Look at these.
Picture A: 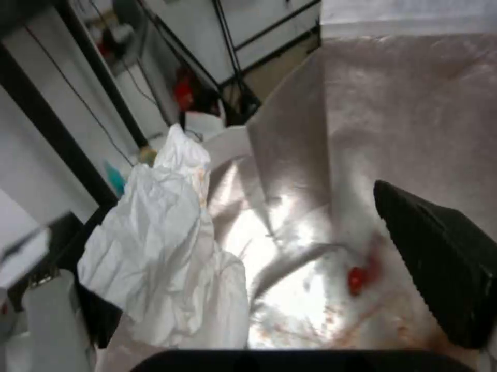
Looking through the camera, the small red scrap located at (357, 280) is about 40.3 centimetres away.
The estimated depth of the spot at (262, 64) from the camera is 293.0 centimetres.
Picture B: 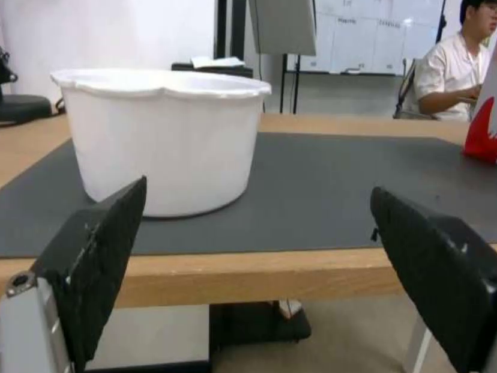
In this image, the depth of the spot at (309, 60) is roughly 285.2 centimetres.
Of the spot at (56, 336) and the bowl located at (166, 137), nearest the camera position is the spot at (56, 336).
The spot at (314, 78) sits 310.1 centimetres from the camera.
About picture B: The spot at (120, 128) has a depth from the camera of 23.9 centimetres.
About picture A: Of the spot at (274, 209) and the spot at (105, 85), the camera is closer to the spot at (274, 209).
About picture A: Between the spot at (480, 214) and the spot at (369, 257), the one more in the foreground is the spot at (480, 214).
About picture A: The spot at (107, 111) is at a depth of 124.1 centimetres.
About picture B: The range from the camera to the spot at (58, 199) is 29.6 centimetres.
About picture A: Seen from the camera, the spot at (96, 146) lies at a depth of 104.0 centimetres.
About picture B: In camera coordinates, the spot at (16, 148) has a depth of 42.6 centimetres.
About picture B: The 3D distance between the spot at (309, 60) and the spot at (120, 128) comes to 284.2 centimetres.
